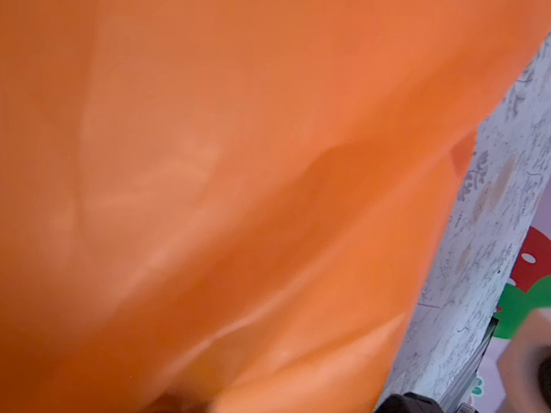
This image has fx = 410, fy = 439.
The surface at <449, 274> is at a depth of 28.4 cm.
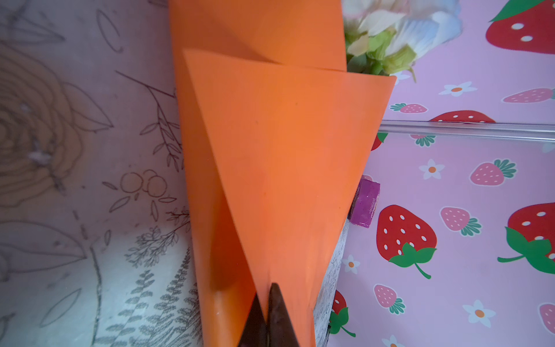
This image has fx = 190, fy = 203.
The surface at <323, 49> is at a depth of 13.3 cm.
